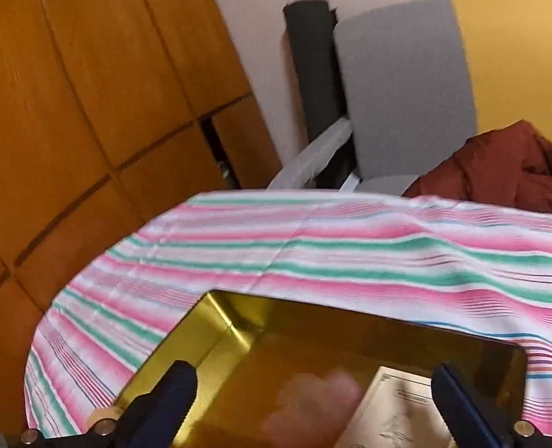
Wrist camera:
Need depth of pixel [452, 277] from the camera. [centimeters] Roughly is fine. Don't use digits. Twenty-three centimetres.
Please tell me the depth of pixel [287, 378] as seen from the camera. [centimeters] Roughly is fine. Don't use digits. Twenty-two centimetres.
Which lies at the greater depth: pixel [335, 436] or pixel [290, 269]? Pixel [290, 269].
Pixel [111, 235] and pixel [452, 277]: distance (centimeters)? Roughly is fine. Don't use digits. Eighty-one centimetres.
